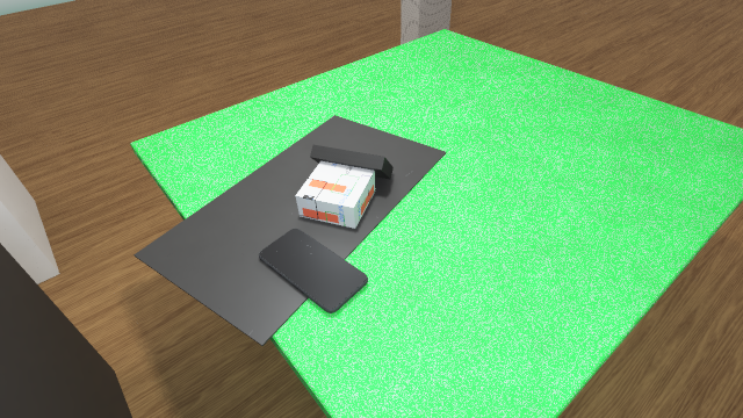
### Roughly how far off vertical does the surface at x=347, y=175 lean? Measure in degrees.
90

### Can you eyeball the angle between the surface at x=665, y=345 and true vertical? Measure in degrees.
90

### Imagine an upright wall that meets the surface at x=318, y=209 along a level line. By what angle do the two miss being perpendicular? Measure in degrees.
90

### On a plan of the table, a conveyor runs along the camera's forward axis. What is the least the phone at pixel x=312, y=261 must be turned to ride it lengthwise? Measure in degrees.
47

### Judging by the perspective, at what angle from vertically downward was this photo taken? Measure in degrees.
48

